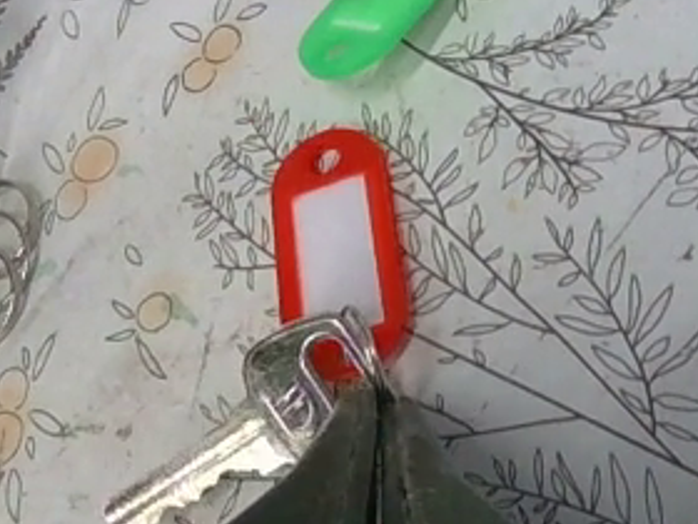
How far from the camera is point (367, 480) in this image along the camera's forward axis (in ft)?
0.377

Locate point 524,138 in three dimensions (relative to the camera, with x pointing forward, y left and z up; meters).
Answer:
(0.161, -0.029, 0.020)

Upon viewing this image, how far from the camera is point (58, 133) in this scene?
0.713 feet

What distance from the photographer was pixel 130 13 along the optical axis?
0.220 meters

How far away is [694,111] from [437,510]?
0.269ft

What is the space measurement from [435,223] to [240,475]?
0.053m

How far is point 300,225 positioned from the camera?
17.2cm

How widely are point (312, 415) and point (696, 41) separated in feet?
0.276

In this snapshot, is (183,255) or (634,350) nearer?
(634,350)

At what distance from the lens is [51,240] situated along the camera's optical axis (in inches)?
8.11

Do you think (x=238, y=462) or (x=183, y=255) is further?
(x=183, y=255)

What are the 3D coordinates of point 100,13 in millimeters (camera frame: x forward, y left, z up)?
(226, 56, 56)

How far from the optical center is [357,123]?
0.178m

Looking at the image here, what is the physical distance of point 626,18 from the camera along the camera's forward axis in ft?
0.525

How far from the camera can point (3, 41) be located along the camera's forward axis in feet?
0.787

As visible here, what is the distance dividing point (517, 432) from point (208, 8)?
11.7cm

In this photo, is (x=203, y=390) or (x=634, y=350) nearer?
(x=634, y=350)
